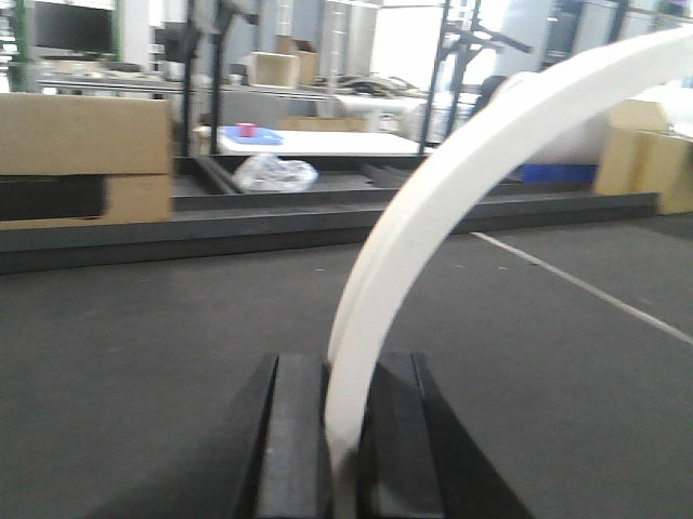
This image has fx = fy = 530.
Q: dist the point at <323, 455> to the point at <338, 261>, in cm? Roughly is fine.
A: Approximately 100 centimeters.
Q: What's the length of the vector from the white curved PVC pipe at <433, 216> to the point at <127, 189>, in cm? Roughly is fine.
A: Approximately 97 centimeters.
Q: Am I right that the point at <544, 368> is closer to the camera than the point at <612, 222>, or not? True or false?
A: True.
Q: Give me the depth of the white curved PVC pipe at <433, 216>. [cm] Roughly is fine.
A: Approximately 9 centimeters.
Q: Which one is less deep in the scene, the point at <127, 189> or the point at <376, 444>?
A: The point at <376, 444>.
